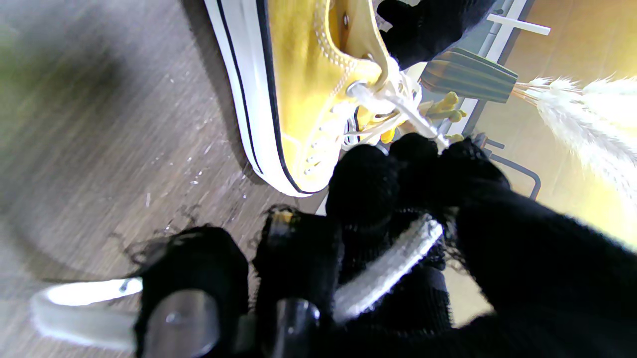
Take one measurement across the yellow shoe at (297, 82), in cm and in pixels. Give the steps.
Actual span ≈ 9.0 cm
Edges: (235, 105), (386, 51)
Apparent span = sqrt((386 - 235)^2 + (105 - 51)^2) = 160 px
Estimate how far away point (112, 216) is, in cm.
12.9
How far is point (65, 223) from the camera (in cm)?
10.9
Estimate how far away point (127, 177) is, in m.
0.127
